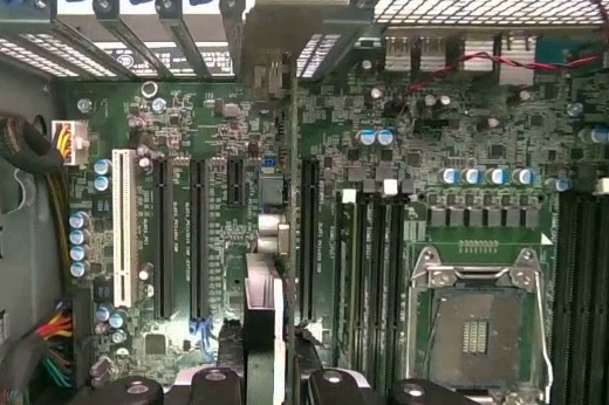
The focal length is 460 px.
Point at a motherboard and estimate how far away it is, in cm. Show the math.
Position in the image: (433, 189)
Edges: (73, 230), (560, 246)
Size in the image = sqrt((560 - 73)**2 + (246 - 230)**2) = 487 px
Physical size ~ 27.3 cm
Depth = focal length * physical size / size in the image = 460 * 27.3 / 487 = 25.8 cm
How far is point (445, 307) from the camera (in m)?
0.259
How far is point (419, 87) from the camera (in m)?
0.249
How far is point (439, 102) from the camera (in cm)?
24.4
